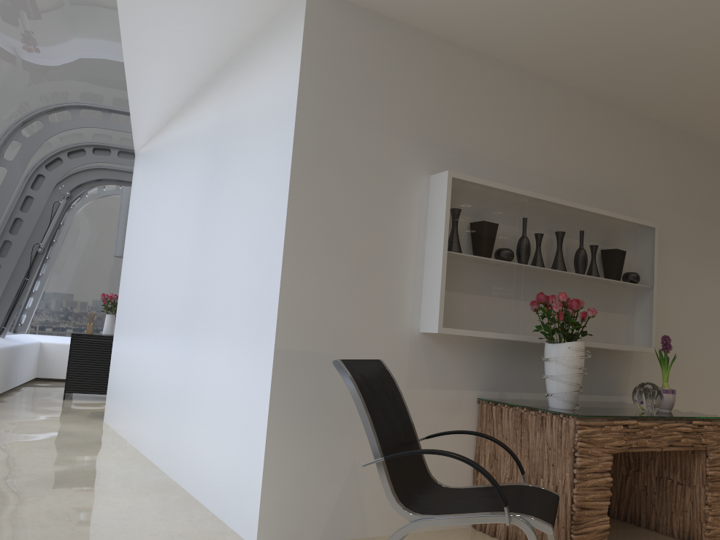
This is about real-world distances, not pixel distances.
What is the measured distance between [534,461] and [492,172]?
175 centimetres

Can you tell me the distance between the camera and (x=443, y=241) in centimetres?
363

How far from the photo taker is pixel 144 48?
442 cm

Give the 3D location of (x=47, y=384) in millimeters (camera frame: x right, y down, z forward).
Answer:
(-4849, 1777, 10073)

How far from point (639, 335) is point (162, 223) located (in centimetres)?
393

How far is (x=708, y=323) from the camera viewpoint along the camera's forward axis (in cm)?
517

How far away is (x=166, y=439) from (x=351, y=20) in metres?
3.15

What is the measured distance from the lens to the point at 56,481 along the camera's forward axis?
13.6ft

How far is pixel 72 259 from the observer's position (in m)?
10.9

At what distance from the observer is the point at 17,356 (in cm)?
885

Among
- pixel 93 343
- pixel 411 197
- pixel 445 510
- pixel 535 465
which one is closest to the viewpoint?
pixel 445 510

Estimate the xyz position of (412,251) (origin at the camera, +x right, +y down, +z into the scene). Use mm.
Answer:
(305, -105, 3722)

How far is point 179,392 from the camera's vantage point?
458 centimetres

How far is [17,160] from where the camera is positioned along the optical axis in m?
6.49

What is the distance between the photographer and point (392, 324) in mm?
3624

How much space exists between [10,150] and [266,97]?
172 inches

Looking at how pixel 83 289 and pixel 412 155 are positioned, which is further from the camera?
pixel 83 289

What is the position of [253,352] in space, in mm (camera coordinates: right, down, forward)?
(-570, 443, 3481)

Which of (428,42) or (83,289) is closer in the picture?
(428,42)

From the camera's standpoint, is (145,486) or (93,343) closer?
(145,486)

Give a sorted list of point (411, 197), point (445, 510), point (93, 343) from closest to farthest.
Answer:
point (445, 510), point (411, 197), point (93, 343)

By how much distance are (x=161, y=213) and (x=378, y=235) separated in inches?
112

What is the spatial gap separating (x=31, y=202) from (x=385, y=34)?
600 cm
